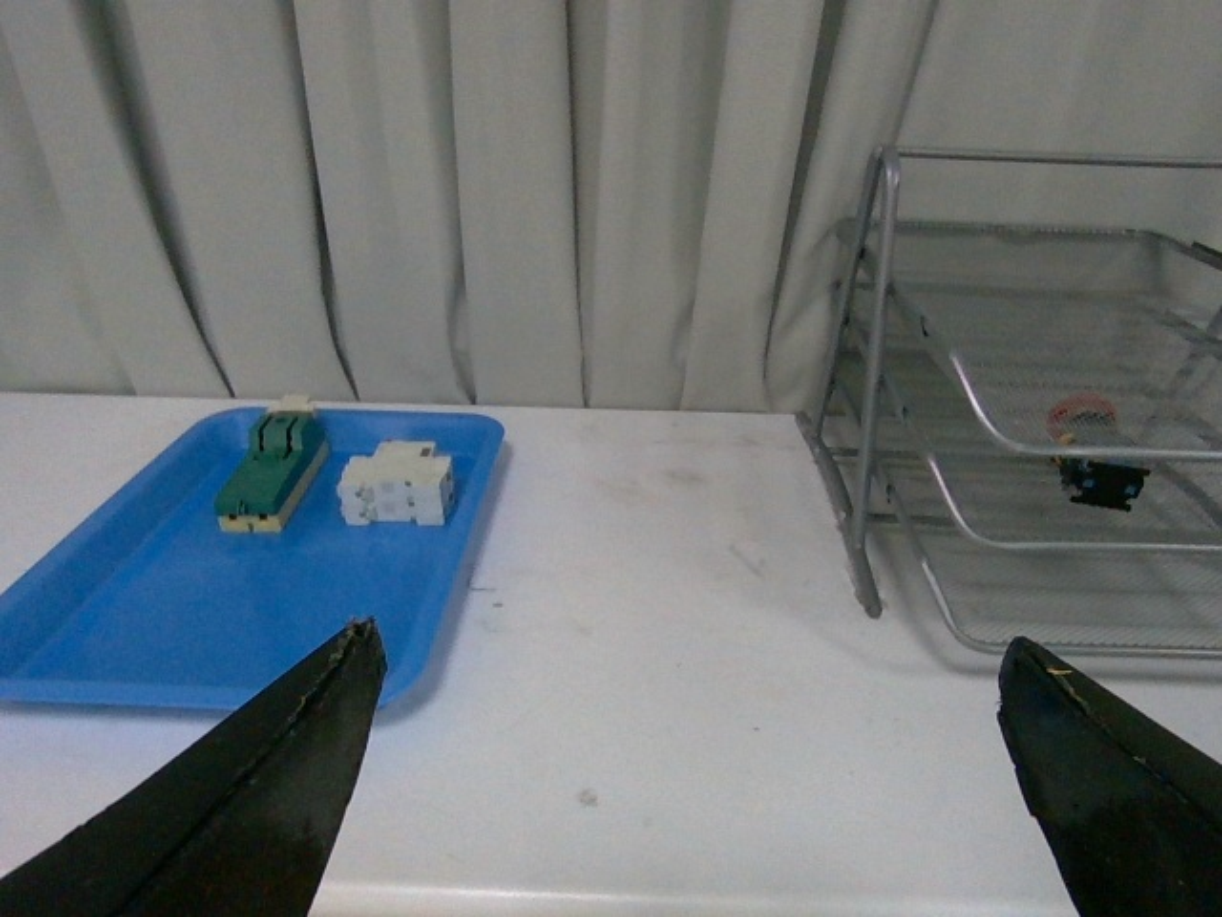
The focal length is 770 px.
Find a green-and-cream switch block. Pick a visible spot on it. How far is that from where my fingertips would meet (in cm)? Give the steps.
Where the fingertips would meet: pixel (677, 630), depth ≈ 10.2 cm
Green-and-cream switch block: pixel (268, 469), depth ≈ 57.7 cm
Ahead = object depth − fingertip depth = 57.7 − 10.2 = 47.5 cm
Right of the fingertips ≈ -26.9 cm
Down from the fingertips ≈ -2.2 cm
Distance = √(ahead² + right² + down²) = √(47.5² + (-26.9)² + (-2.2)²) = 54.6 cm
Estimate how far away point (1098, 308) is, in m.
0.658
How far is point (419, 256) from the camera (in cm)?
65.7
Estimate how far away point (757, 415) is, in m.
0.742
